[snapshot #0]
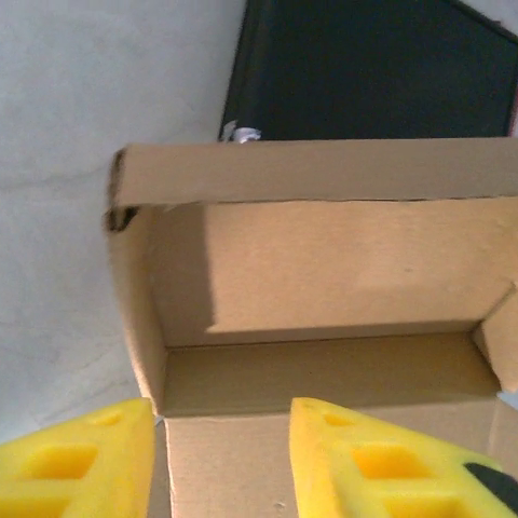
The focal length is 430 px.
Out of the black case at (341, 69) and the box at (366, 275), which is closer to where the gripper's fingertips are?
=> box
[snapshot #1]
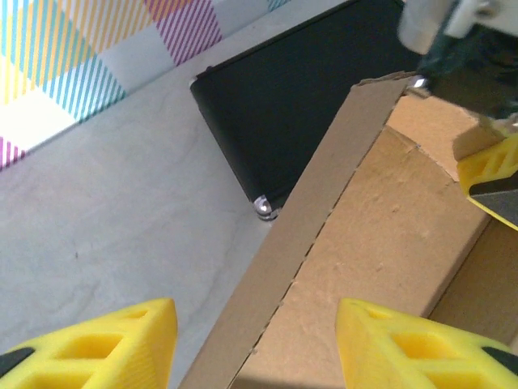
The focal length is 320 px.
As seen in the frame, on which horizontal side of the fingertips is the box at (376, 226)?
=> right
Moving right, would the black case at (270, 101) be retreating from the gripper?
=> Yes.
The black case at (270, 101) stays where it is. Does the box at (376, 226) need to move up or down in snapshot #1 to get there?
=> up
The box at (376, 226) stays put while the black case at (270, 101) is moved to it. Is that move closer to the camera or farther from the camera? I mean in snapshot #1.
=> closer
